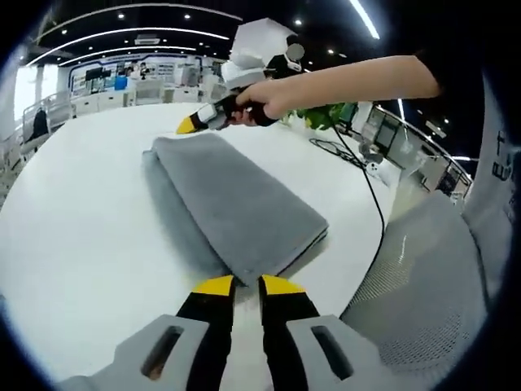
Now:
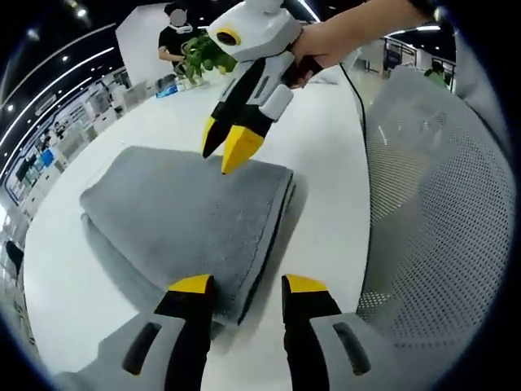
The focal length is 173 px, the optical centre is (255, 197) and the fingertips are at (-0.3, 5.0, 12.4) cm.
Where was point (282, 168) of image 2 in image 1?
[323, 219]
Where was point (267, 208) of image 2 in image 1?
[302, 238]
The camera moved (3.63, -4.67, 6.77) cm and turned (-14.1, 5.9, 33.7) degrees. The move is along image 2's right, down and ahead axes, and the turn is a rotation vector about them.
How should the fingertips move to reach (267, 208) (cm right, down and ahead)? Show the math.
Same point in image 1: (302, 238)
Lens distortion: small
With the camera's turn undone = (302, 238) rotated by (14.1, -5.9, -33.7) degrees = (286, 170)
Disparity in y = 170 − 208 = -38 px
Pixels from centre = 170 − 197 = -27 px
Depth = (focal length × move down − pixels from centre × move ahead) / disparity = (173 × (-4.67) − (-27) × 6.77) / (-38) = (-807.91 − (-182.79)) / (-38) = -625.12 / (-38) = 16.5 cm
Right of the camera = (x − centre x) × depth / focal length = (267 − 255) × 16.5 / 173 = 1.1 cm
Down from the camera = (y − centre y) × depth / focal length = (208 − 197) × 16.5 / 173 = 1.0 cm
Offset = (right, down, depth) − fingertips = (1.1, 1.0, 16.5) − (-0.3, 5.0, 12.4) = (1.4, -4.0, 4.1) cm
Is that point where the fingertips would close? no
